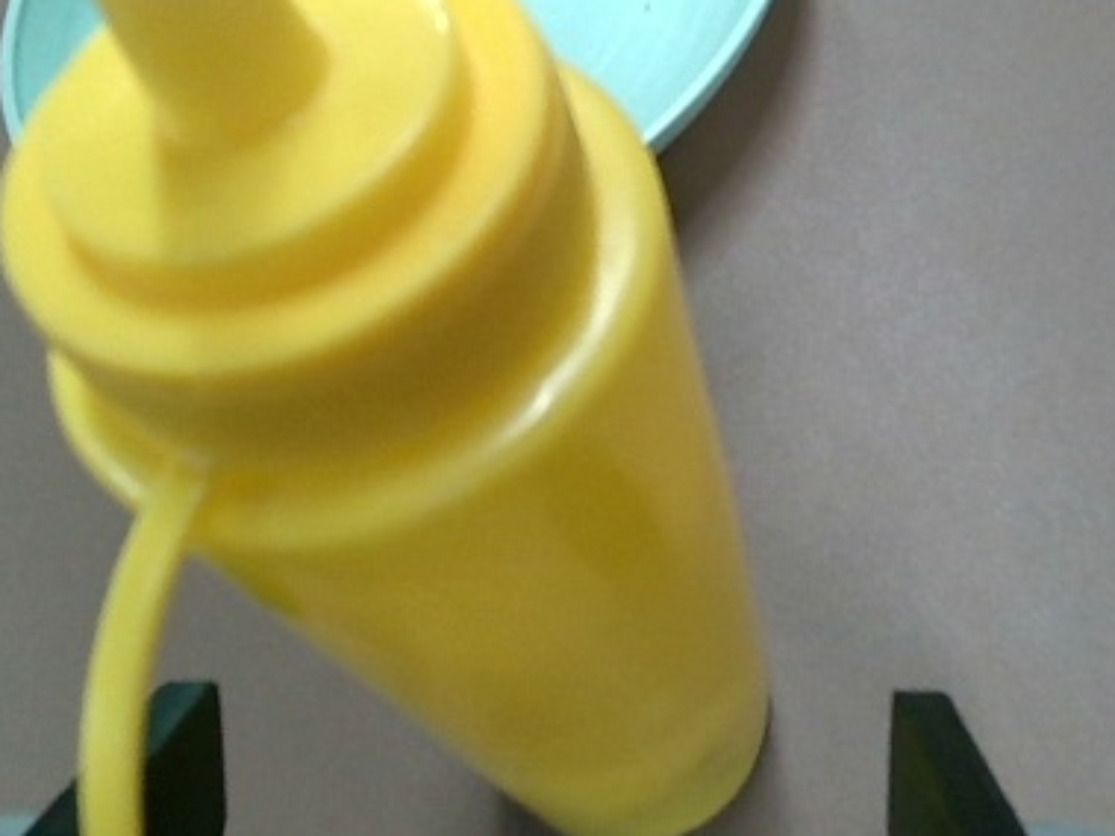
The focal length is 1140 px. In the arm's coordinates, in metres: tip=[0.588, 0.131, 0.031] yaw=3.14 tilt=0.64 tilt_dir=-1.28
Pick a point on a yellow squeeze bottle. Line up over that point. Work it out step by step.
Yellow squeeze bottle: pixel (336, 251)
Going straight down, the gripper lands at: (568, 717)
Offset right in the picture ≈ 0.014 m (measured parallel to the ground, though from here the point appears left of the landing spot)
Offset up in the picture ≈ 0.013 m
Picture right, in the arm's axes = (cos(yaw), sin(yaw)) = (cos(3.14), sin(3.14)) = (-1.000, 0.002)
Picture up, in the arm's axes = (-sin(yaw), cos(yaw)) = (-0.002, -1.000)
Move = offset right × picture right + offset up × picture up = 0.014 × (-1.000, 0.002) + 0.013 × (-0.002, -1.000) = (-0.014, -0.013) m
Target = tip + move = (0.588, 0.131) + (-0.014, -0.013) = (0.574, 0.118) m
Length of the move = √((-0.014)² + (-0.013)²) = 0.019 m
Lined up already (within 0.02 m)? 0.019 < 0.02, so yes
